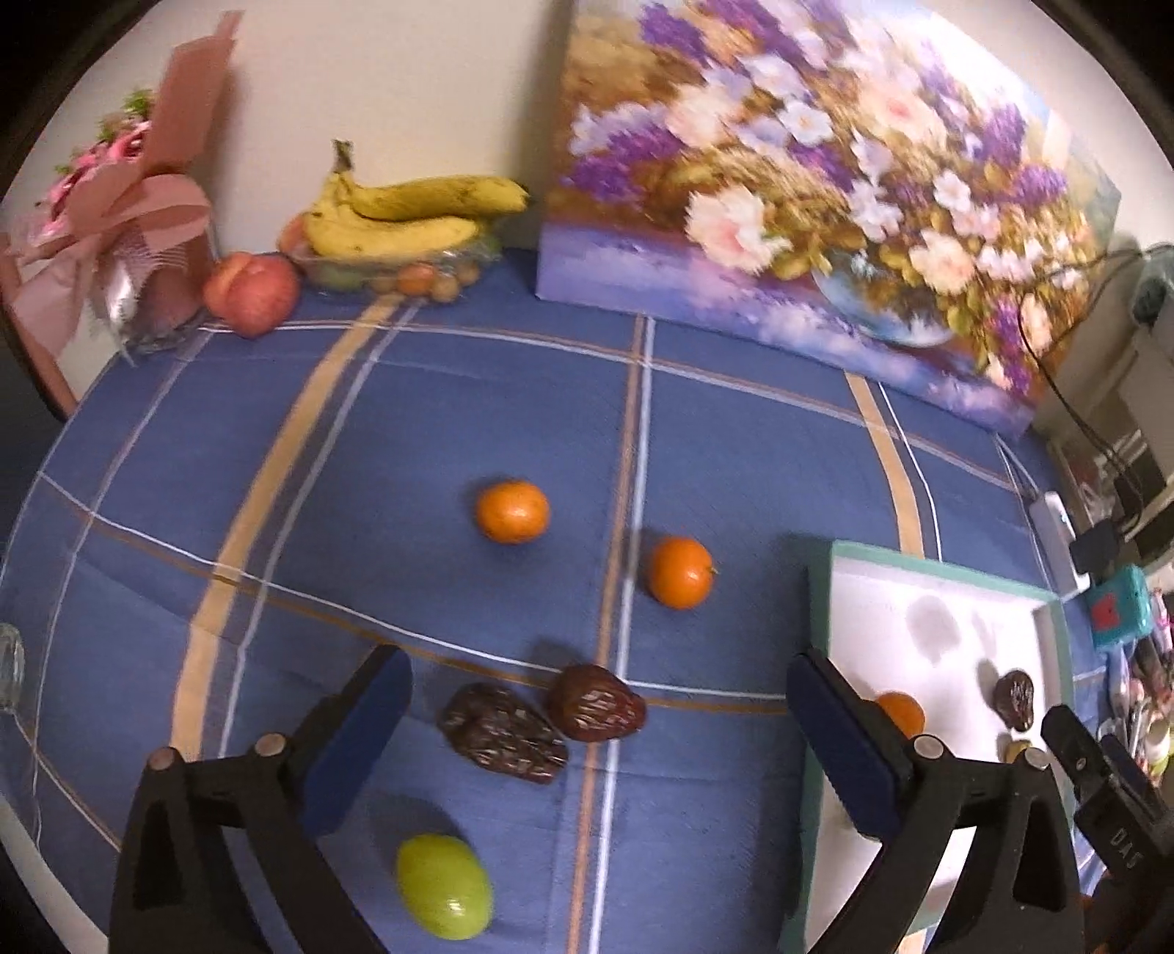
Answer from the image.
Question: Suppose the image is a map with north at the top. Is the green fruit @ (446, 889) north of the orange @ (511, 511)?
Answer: No

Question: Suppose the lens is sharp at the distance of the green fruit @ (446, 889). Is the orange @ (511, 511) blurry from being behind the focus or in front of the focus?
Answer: Behind the focus

